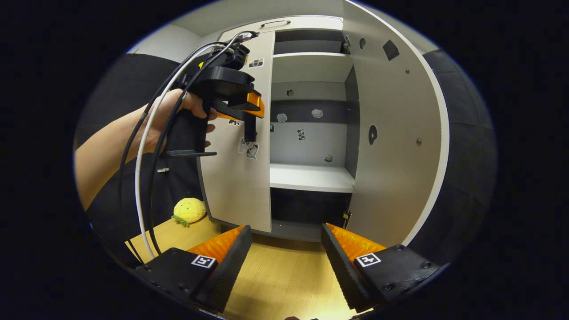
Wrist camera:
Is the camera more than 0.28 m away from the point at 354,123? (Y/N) Y
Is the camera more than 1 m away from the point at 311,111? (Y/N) N
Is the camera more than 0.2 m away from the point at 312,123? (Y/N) Y
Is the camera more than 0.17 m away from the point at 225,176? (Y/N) Y
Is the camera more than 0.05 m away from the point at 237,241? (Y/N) Y
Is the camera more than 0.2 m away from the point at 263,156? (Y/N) Y
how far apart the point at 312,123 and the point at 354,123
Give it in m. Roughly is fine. 0.20
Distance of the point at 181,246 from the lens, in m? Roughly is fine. 0.36
